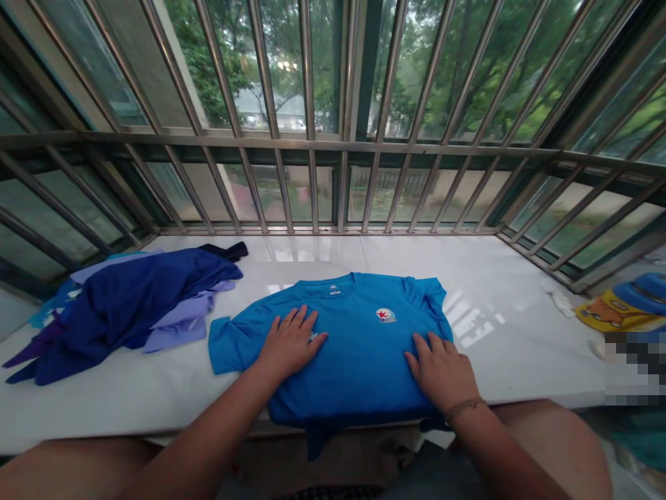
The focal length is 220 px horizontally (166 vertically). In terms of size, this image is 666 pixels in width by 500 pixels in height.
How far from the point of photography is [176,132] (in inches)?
24.54

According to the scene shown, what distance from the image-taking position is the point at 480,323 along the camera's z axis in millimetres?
1133

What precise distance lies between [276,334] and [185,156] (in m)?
0.740

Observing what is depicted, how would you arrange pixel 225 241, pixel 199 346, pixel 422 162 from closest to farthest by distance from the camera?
pixel 199 346 → pixel 422 162 → pixel 225 241

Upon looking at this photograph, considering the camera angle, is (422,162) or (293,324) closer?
(293,324)

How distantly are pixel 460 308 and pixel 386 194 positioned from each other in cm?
496.4

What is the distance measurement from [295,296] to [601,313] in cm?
78.4

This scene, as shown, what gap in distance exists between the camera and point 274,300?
599 mm

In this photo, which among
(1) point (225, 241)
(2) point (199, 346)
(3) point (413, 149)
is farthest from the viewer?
(1) point (225, 241)

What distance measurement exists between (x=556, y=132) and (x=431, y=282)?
0.802m

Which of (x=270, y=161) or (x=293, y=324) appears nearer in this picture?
(x=293, y=324)

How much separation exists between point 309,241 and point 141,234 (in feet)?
2.095

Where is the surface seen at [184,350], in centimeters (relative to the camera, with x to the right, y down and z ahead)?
(-31.1, 27.8, 49.0)

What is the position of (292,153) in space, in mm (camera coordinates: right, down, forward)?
(-128, -413, 688)

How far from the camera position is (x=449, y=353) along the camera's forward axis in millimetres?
423

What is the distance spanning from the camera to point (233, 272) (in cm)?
66.8

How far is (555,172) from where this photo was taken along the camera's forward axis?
2.180ft

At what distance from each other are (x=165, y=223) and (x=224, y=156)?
16.56 inches

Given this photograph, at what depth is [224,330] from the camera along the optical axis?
1.699 ft

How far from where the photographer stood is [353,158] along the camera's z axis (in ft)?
2.332

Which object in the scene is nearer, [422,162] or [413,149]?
[413,149]

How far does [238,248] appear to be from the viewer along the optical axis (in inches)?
31.31

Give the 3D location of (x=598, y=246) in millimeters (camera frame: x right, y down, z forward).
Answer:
(883, -15, 651)
